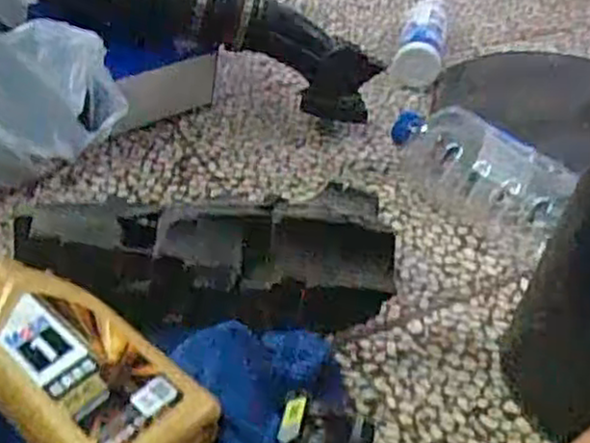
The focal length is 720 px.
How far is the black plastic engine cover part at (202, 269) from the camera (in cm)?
63.3
